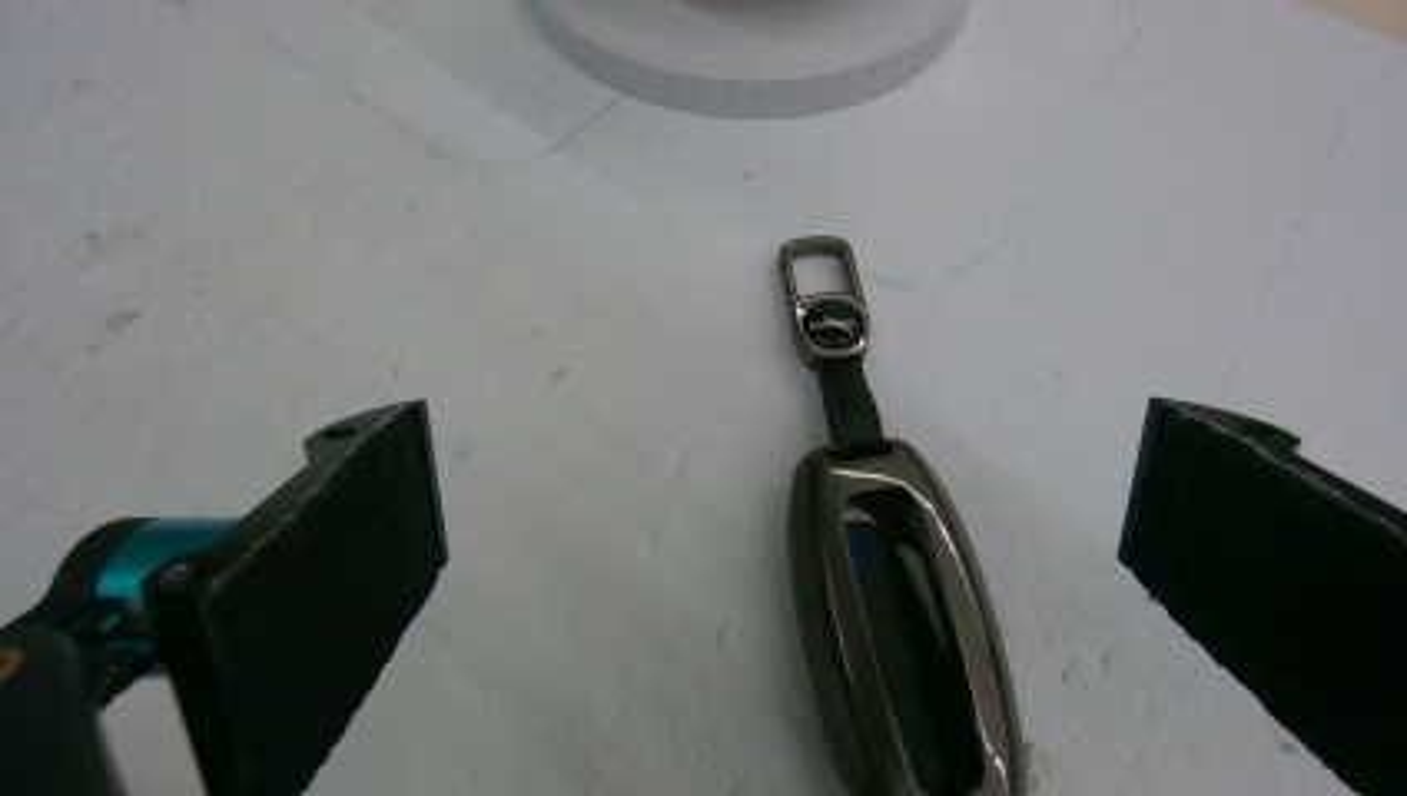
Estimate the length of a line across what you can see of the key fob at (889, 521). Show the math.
Real size ~ 3.9 cm
Edge pixels: (787, 547), (954, 505)
Apparent size = sqrt((954 - 787)**2 + (547 - 505)**2) = 172 px
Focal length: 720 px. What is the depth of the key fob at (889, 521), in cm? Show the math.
Depth = focal length * real size / apparent size = 720 * 3.9 / 172 = 16.3 cm
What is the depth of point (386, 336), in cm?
20.3
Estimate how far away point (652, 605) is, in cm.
17.0
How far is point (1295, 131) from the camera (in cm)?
24.0
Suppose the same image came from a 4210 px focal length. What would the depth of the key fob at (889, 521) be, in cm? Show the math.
Depth = focal length * real size / apparent size = 4210 * 3.9 / 172 = 95.5 cm
